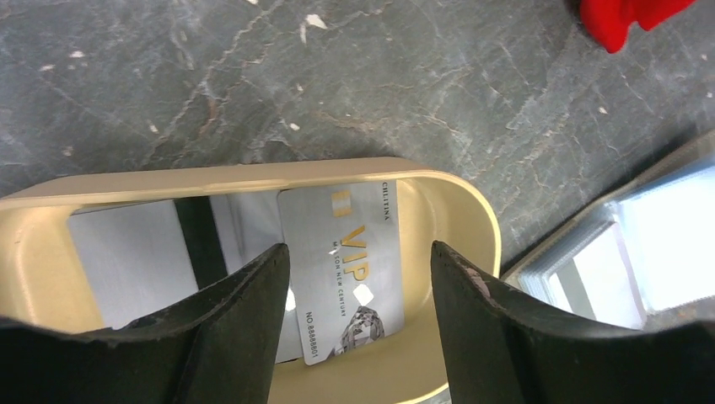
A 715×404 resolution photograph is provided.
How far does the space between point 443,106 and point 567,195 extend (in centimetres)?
9.4

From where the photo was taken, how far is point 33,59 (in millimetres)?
122

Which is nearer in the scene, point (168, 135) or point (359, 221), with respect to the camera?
point (168, 135)

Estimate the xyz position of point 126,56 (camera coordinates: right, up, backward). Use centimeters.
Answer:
(-8.5, 5.3, -12.9)

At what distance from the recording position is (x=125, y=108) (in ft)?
0.438

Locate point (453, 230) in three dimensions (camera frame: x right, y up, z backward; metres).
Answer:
(0.042, -0.013, -0.171)

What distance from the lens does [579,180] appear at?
0.669 ft

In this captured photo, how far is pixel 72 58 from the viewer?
0.410 ft

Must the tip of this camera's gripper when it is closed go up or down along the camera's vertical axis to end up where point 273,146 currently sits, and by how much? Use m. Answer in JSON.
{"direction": "up", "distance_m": 0.043}

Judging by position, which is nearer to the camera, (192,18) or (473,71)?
(192,18)

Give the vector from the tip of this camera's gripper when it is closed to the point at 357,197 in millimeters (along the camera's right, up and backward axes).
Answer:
(0, 21, -10)

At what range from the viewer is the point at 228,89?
14.1 cm

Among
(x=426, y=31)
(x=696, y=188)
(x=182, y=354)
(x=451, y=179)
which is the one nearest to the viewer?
(x=182, y=354)

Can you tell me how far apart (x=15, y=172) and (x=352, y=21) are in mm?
137

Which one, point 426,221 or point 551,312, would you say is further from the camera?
point 426,221

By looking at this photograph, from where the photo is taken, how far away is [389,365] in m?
0.171

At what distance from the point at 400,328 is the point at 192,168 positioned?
12.6 centimetres

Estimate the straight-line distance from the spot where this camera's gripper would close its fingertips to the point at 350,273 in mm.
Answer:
23

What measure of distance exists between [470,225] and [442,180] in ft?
0.112

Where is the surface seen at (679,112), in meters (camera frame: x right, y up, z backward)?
(0.185, 0.053, -0.211)

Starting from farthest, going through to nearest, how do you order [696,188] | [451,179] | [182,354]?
1. [696,188]
2. [451,179]
3. [182,354]

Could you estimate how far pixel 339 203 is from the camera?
15.6 cm

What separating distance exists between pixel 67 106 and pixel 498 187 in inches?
7.40

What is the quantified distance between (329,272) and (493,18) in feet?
0.447

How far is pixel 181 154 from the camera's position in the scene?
14.3 cm

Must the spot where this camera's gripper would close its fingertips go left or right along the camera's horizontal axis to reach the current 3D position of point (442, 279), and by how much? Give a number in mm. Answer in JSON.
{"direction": "right", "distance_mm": 29}

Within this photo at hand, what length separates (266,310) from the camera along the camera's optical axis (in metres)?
0.111
